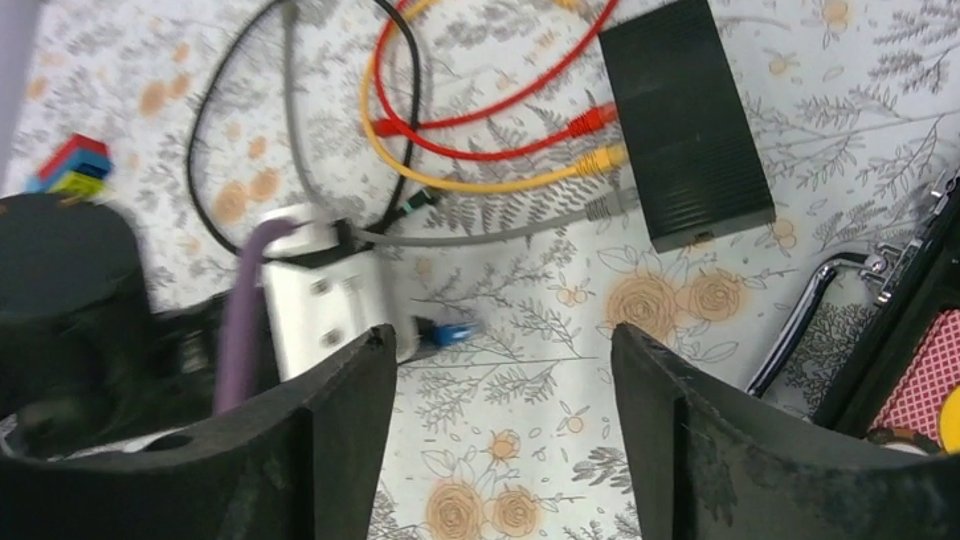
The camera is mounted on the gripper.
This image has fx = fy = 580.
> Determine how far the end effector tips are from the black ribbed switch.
around 21.8 centimetres
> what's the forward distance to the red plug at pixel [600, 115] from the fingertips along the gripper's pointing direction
around 21.6 centimetres
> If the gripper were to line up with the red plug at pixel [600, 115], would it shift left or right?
right
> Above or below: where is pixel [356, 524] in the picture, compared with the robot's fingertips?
below
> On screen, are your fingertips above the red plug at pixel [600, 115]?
no
